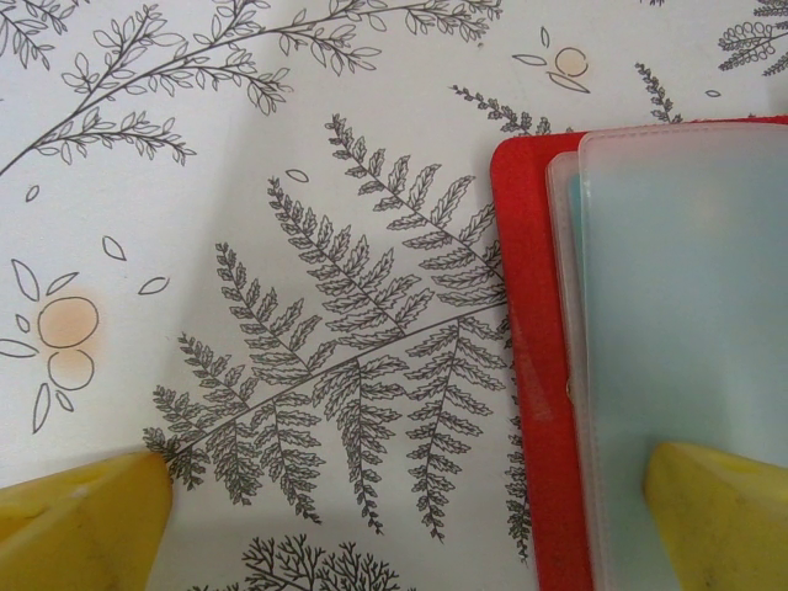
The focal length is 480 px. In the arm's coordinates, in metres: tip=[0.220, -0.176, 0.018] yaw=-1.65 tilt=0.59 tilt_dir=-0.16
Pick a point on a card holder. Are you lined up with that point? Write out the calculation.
Card holder: pixel (532, 368)
Spot straight below the gripper: (405, 465)
Gap right in the picture ≈ 0.026 m
Gap up in the picture ≈ 0.019 m
Picture right, in the arm's axes = (cos(yaw), sin(yaw)) = (cos(-1.65), sin(-1.65)) = (-0.079, -0.997)
Picture up, in the arm's axes = (-sin(yaw), cos(yaw)) = (0.997, -0.079)
Move = gap right × picture right + gap up × picture up = 0.026 × (-0.079, -0.997) + 0.019 × (0.997, -0.079) = (0.017, -0.027) m
New position = tip + move = (0.220, -0.176) + (0.017, -0.027) = (0.237, -0.203) m
Length of the move = √(0.017² + (-0.027)²) = 0.032 m
Lined up (within 0.02 m)? 0.032 ≥ 0.02, so no
